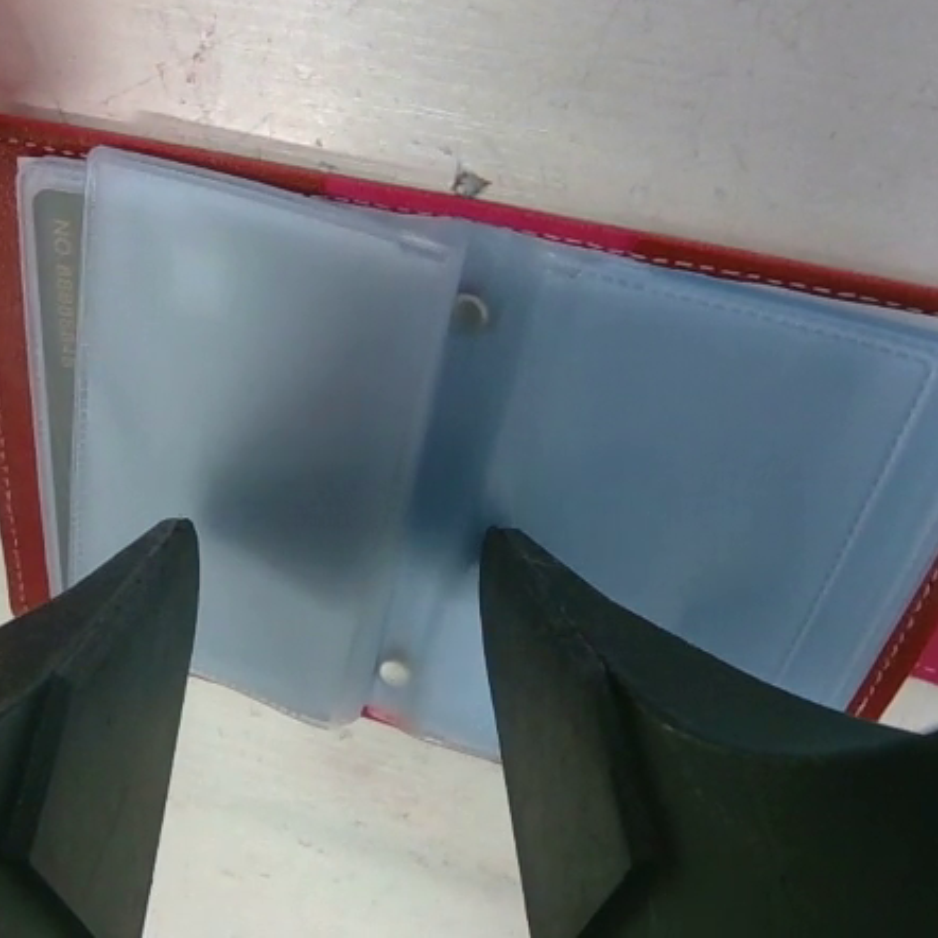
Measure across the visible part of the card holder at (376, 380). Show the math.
Physical size: about 13.4 cm
Opposite edges: (73, 406), (922, 577)
Size in the image = sqrt((922 - 73)^2 + (577 - 406)^2) = 866 px
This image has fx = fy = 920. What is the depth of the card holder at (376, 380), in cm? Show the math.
Distance from the camera = focal length * physical size / size in the image = 920 * 13.4 / 866 = 14.2 cm
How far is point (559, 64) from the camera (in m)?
0.119
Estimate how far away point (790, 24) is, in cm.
11.0
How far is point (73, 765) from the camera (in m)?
0.081
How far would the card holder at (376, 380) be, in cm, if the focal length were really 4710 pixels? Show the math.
Distance from the camera = focal length * physical size / size in the image = 4710 * 13.4 / 866 = 72.9 cm
